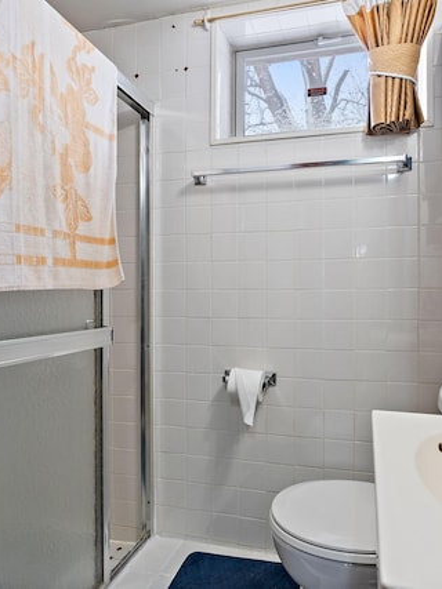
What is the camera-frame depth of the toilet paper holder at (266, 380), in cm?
161.9
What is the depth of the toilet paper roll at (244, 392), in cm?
158.4
